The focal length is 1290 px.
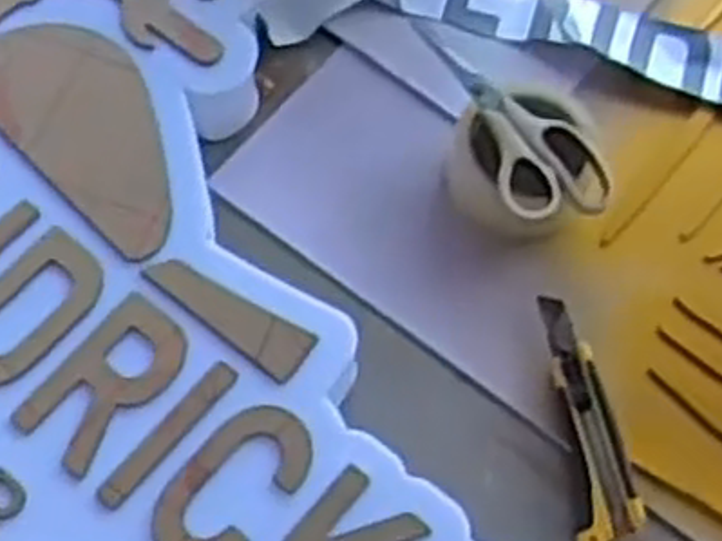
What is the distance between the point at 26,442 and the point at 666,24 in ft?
1.867

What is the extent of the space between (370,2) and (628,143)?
22.0 cm

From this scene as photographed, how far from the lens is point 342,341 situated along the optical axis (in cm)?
80.5

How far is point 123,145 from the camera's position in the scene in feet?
2.805

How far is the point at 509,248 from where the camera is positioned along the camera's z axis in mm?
871

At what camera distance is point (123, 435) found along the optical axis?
0.772m

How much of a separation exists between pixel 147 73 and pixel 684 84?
0.394 metres

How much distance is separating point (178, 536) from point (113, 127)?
0.282 metres

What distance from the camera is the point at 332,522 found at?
29.73 inches

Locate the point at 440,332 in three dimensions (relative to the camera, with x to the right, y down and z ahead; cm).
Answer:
(5.3, 4.2, 88.3)

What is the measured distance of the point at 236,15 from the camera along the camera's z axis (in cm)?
90.5

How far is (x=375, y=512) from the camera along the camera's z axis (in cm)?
75.7

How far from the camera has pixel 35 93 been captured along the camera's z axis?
869 mm

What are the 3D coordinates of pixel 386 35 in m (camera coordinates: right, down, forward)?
(0.018, -0.173, 0.944)

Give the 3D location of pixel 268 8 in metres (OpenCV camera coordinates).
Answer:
(-0.071, -0.199, 0.972)

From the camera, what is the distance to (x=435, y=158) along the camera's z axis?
2.947 ft

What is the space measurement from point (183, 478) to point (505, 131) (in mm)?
321
